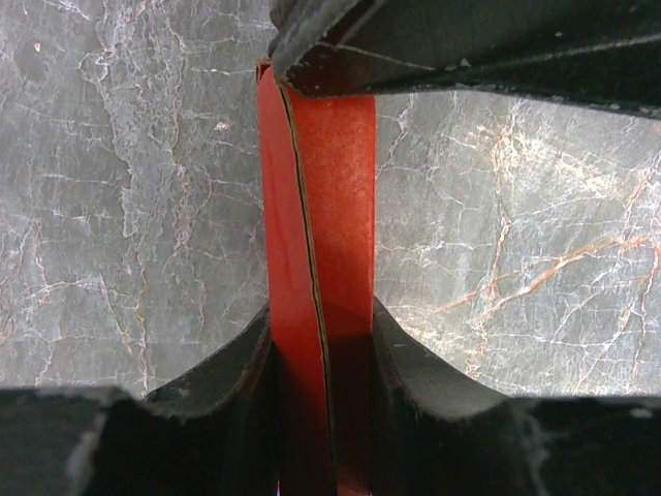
Q: Which one is more in the foreground, point 30,173 or point 308,179?
A: point 308,179
Q: Which one is more in the foreground, point 529,216 or point 468,82?
A: point 468,82
Q: Give the depth of point 622,344 relative to the camera. (in millimeters)
A: roughly 189 millimetres
